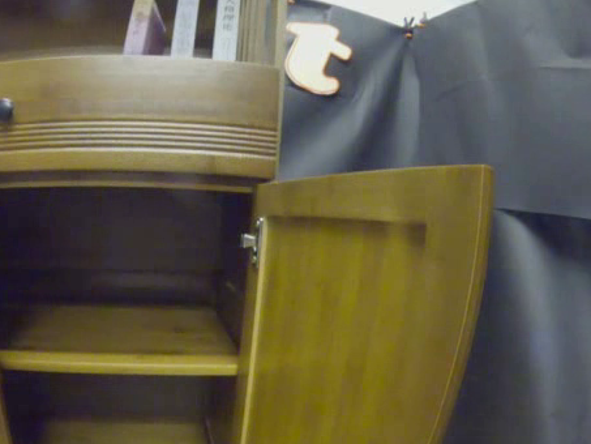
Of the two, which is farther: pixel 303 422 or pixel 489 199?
pixel 303 422

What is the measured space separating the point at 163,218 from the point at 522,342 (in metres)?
0.769

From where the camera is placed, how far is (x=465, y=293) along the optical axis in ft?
0.614

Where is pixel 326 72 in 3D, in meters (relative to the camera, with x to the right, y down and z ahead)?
(0.102, -0.480, 1.102)

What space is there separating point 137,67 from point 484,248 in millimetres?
388

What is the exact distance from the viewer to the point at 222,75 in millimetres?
430

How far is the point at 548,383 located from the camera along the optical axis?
0.653 m

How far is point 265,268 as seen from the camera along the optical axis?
1.328ft

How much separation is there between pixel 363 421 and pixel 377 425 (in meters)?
0.016

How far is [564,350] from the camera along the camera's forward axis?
64.6 cm

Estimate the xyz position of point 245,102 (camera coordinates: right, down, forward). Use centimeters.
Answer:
(-4.7, -14.9, 43.5)

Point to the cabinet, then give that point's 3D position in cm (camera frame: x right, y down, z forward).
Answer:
(60, 132), at (-22.7, -11.9, 37.1)

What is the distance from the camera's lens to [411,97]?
1.206 metres

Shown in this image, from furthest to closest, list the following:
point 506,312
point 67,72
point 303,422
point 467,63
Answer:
point 467,63
point 506,312
point 67,72
point 303,422

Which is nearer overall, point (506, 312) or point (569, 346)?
point (569, 346)

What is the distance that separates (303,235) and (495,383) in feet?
2.343

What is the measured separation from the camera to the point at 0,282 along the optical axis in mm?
635

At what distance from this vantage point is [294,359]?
331mm
